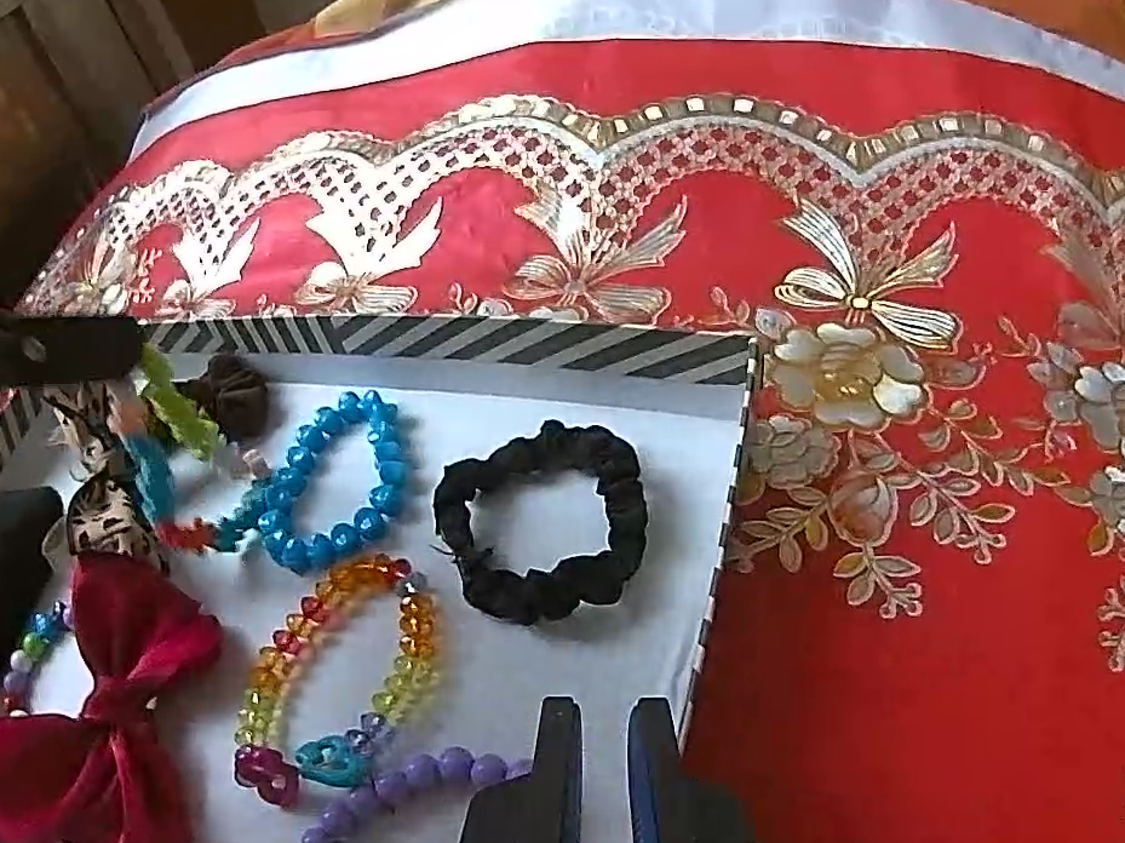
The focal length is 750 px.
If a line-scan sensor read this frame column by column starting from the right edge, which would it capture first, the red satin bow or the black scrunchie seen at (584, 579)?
The black scrunchie.
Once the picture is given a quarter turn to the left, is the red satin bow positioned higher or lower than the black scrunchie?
Lower.
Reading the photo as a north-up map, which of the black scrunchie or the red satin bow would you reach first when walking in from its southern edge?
The red satin bow.
